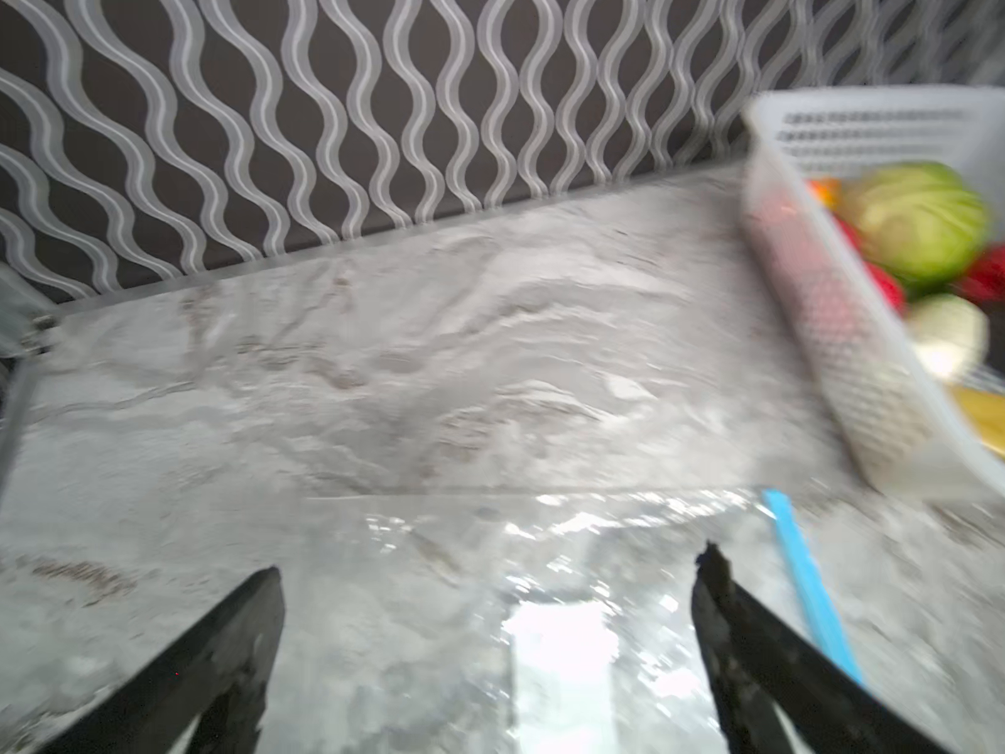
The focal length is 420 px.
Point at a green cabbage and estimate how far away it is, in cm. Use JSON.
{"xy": [916, 215], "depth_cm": 32.7}
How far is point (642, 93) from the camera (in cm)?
45.3
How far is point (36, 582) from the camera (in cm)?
27.1
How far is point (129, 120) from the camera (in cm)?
33.8
